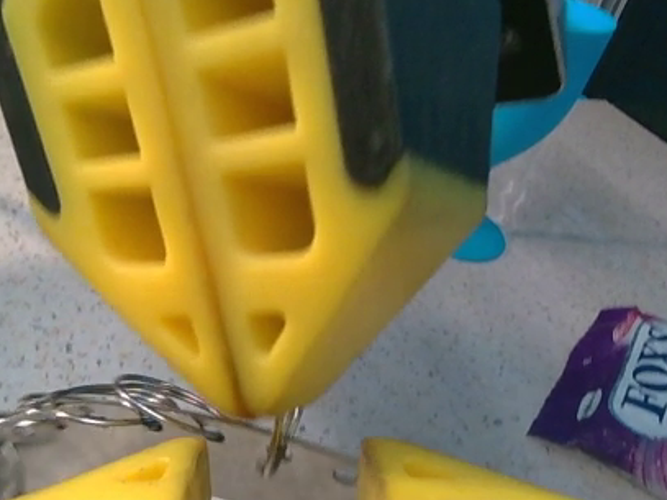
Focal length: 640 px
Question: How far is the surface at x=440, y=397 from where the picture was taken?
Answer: 35 centimeters.

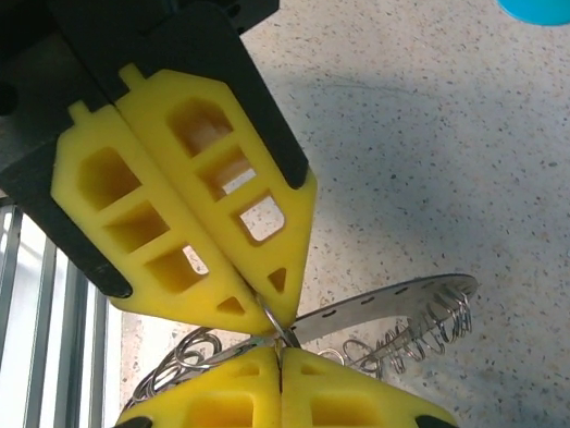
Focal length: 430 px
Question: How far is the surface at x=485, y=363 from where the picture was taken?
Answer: 23 centimeters.

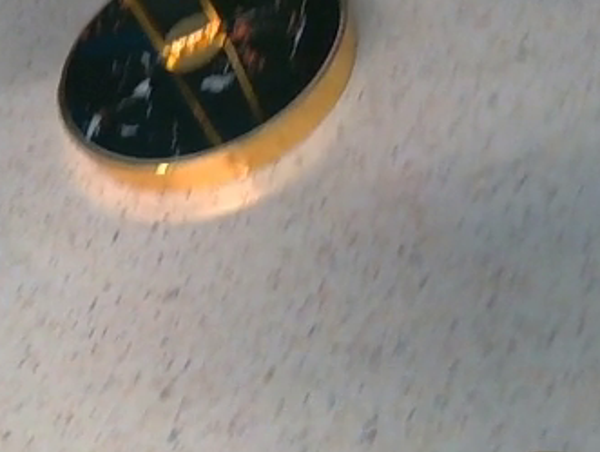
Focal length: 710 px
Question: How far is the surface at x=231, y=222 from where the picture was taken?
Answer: 31 centimeters.

